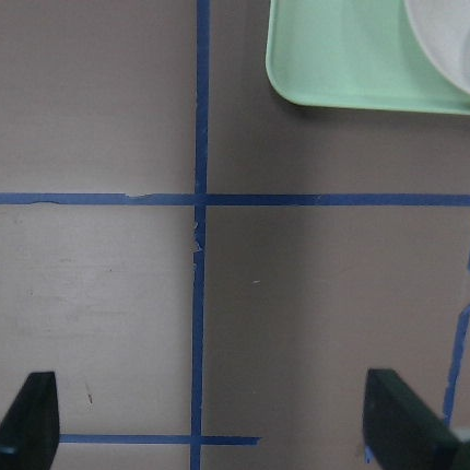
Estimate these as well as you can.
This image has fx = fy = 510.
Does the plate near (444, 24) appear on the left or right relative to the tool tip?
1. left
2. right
2
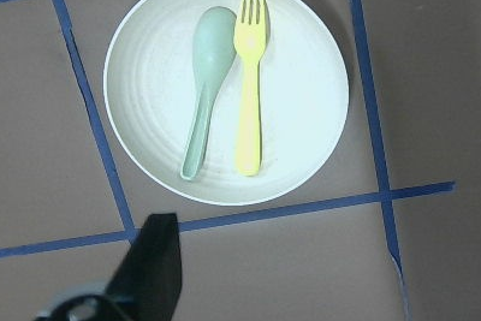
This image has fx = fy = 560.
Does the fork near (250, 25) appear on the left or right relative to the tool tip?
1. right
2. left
2
